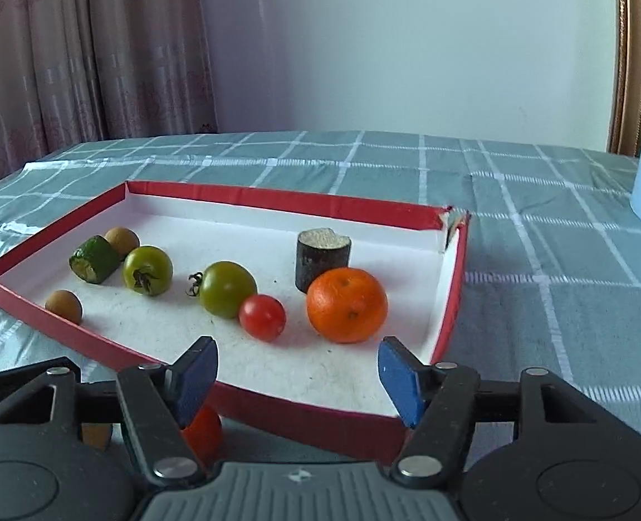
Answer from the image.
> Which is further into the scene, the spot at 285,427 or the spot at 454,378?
spot at 285,427
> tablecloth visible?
yes
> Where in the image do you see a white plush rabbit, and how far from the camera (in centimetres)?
no white plush rabbit in view
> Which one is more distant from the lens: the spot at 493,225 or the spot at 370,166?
spot at 370,166
